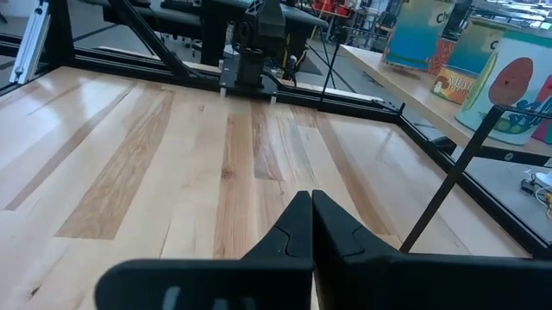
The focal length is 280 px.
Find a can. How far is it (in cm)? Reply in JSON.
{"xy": [424, 14], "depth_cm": 39.0}
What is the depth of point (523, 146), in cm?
25.3
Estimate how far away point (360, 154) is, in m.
0.50
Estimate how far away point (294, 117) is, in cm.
57.4
